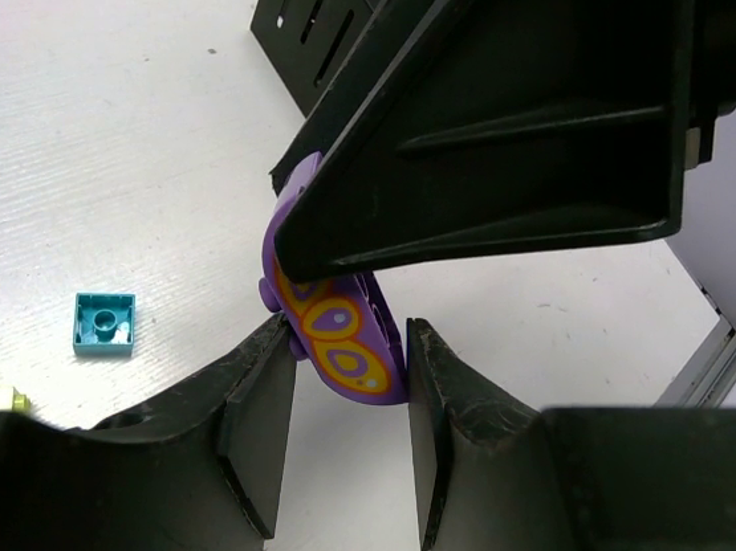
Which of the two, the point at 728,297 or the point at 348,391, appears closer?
the point at 348,391

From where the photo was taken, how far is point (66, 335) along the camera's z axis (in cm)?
31.3

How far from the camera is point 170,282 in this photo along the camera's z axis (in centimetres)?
35.0

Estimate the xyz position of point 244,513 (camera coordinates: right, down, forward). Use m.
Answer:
(-0.021, 0.041, 0.089)

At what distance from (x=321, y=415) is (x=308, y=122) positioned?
0.827 ft

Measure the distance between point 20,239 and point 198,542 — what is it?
0.322 metres

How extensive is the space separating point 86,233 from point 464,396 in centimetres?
32.5

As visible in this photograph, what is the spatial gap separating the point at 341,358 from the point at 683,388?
1.748 ft

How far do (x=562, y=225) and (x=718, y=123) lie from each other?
60.5cm

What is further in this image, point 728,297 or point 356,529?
point 728,297

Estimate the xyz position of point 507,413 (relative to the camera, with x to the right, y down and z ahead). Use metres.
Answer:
(0.021, 0.021, 0.079)

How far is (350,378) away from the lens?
0.133 meters

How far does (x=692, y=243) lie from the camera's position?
64.5 centimetres

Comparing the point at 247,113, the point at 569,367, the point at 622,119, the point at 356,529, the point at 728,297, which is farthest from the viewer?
the point at 728,297

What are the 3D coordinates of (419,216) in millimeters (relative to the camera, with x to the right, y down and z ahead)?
(11, -12, 109)

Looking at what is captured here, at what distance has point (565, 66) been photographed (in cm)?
9.9

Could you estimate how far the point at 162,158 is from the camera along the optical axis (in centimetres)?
38.1

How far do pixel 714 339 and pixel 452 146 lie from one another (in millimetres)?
632

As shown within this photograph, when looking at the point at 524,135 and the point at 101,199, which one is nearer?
the point at 524,135

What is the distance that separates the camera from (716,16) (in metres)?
0.098

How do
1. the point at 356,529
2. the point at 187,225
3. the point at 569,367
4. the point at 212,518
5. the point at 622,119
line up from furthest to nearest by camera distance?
the point at 569,367 → the point at 187,225 → the point at 356,529 → the point at 622,119 → the point at 212,518

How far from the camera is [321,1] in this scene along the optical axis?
1.251ft

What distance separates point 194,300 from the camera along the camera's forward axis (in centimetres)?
35.3
